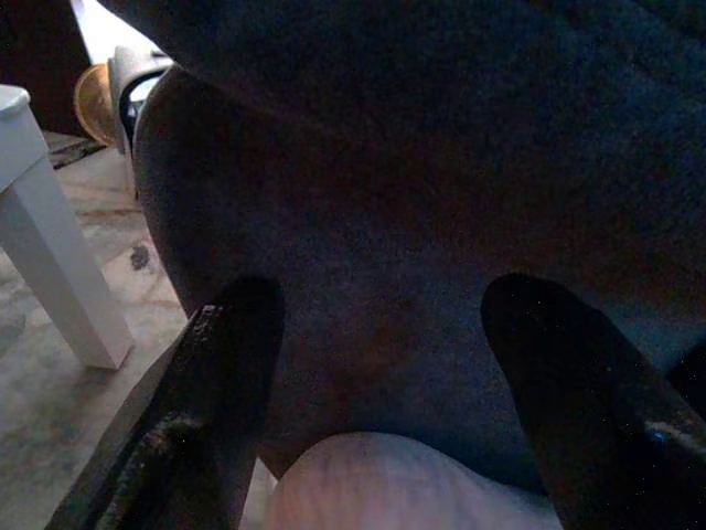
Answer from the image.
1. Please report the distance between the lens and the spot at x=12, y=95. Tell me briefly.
Somewhere near 37.1cm.
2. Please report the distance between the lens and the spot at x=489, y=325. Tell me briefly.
Somewhere near 9.8cm.
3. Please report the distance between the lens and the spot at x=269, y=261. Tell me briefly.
Somewhere near 13.2cm.
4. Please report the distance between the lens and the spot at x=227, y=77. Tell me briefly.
Somewhere near 7.9cm.
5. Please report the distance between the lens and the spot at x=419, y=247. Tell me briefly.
Somewhere near 12.1cm.
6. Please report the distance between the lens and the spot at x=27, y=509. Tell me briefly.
Somewhere near 48.8cm.
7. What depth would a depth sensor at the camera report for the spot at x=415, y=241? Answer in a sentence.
I'd estimate 12.0cm.
